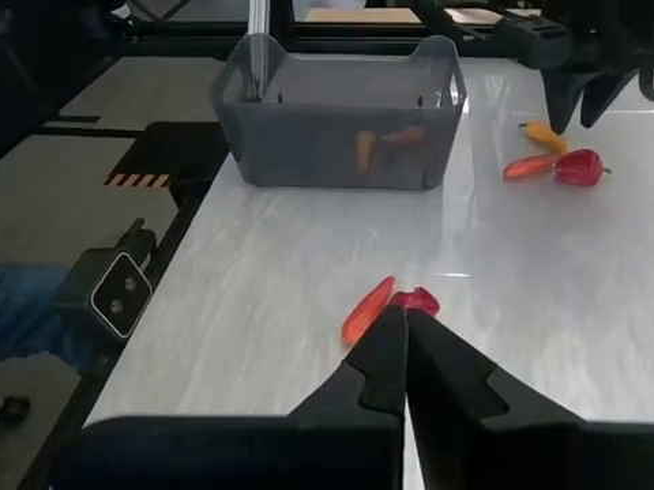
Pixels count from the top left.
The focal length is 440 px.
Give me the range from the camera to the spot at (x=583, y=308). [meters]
0.277 meters
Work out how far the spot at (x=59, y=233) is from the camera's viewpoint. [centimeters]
167.8 centimeters
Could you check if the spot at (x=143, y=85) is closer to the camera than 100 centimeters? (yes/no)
no
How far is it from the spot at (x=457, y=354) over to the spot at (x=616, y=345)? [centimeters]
24.2 centimeters
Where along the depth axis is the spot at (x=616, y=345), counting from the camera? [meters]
0.256 meters
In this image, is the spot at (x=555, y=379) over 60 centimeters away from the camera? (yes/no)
no
